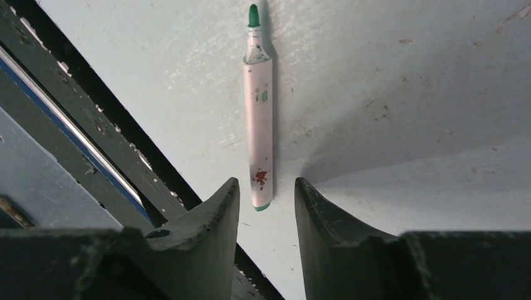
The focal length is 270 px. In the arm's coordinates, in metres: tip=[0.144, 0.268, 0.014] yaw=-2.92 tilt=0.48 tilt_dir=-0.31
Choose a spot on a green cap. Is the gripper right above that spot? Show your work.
Green cap: at (251, 14)
Spot straight below the gripper: (266, 182)
Gap right in the image ≈ -0.004 m
Gap up in the image ≈ 0.085 m
Image right, in the arm's axes = (cos(yaw), sin(yaw)) = (cos(-2.92), sin(-2.92)) = (-0.976, -0.220)
Image up, in the arm's axes = (-sin(yaw), cos(yaw)) = (0.220, -0.976)
Move = gap right × image right + gap up × image up = -0.004 × (-0.976, -0.220) + 0.085 × (0.220, -0.976) = (0.023, -0.082) m
Target = tip + move = (0.144, 0.268) + (0.023, -0.082) = (0.167, 0.186) m
Distance to move = √(0.023² + (-0.082)²) = 0.085 m
Lined up (within 0.02 m)? 0.085 ≥ 0.02, so no
